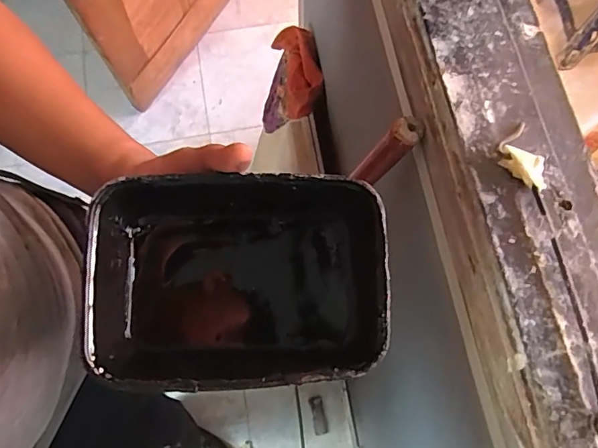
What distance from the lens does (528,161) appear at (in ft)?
1.044

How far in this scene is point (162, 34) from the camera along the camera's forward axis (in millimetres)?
1452

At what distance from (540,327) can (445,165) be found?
4.92 inches

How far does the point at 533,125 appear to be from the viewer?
0.337 m

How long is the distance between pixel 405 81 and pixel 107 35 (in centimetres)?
108.2

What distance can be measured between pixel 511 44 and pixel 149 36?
1272 millimetres

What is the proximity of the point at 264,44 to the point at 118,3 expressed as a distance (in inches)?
21.41

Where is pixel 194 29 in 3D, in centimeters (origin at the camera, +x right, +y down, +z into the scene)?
(-34.7, -64.7, 159.7)

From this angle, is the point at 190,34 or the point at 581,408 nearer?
the point at 581,408

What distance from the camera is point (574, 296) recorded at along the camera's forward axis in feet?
0.980

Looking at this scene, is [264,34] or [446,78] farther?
[264,34]

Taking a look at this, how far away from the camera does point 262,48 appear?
5.440ft

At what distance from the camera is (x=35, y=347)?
355mm

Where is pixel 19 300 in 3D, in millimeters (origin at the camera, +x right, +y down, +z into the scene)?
(-198, 54, 340)

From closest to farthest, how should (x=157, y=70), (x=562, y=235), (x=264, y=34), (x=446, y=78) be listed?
(x=562, y=235) < (x=446, y=78) < (x=157, y=70) < (x=264, y=34)

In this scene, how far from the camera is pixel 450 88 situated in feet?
1.134

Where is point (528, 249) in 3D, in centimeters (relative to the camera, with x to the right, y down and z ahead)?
(14.9, 1.7, 31.1)

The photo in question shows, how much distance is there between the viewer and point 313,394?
140.7 centimetres

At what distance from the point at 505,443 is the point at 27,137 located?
0.413 metres

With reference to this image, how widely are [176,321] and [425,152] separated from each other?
0.224 metres

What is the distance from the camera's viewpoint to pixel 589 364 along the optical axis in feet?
0.946

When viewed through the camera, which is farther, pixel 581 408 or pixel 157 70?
pixel 157 70

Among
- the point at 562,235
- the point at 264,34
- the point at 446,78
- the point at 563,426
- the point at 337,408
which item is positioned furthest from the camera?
the point at 264,34
